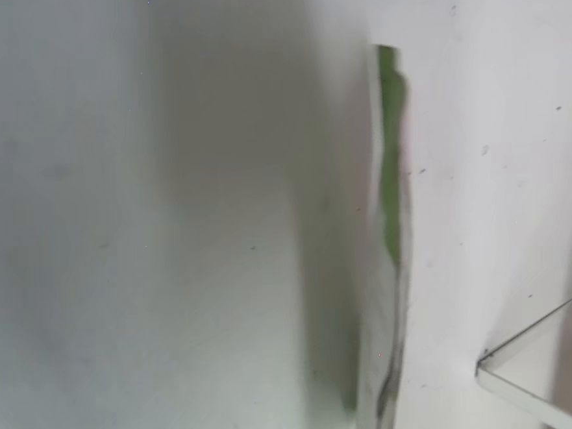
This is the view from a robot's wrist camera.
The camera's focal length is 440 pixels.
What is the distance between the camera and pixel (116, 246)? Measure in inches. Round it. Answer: 5 inches
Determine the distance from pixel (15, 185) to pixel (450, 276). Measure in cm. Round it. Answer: 18 centimetres
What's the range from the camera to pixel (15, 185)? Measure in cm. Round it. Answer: 11 centimetres
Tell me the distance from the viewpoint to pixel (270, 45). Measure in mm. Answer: 137 millimetres
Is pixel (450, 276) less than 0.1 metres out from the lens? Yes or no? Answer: No
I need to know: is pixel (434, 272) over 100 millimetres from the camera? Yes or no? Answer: Yes
